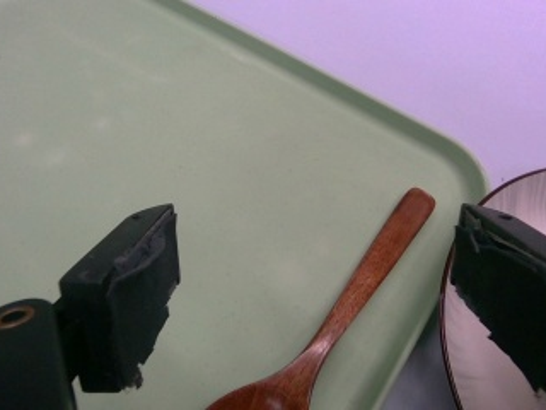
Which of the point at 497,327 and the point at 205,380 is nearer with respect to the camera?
the point at 497,327

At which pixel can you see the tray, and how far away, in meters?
(135, 128), 0.221 meters

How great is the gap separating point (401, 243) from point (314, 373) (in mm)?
74

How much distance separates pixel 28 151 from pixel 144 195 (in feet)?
0.251

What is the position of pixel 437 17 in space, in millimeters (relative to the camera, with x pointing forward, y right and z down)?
(286, 130, -147)

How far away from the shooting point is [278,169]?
0.674ft

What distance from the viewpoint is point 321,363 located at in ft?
0.478

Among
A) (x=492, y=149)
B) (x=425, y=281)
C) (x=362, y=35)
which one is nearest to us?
(x=425, y=281)

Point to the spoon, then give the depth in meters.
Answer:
[371, 275], 0.167 meters

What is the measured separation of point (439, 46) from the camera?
267 millimetres

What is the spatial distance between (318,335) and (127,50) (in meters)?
0.226

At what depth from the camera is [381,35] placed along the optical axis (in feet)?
0.901

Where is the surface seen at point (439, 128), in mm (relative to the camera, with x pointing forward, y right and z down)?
(226, 103, -47)

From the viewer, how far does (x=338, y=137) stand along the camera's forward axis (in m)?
0.217

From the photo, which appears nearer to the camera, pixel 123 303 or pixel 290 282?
pixel 123 303

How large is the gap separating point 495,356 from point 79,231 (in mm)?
198

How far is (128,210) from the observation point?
19.2 cm

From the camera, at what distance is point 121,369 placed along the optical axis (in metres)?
0.070

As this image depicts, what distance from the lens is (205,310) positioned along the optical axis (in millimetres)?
166
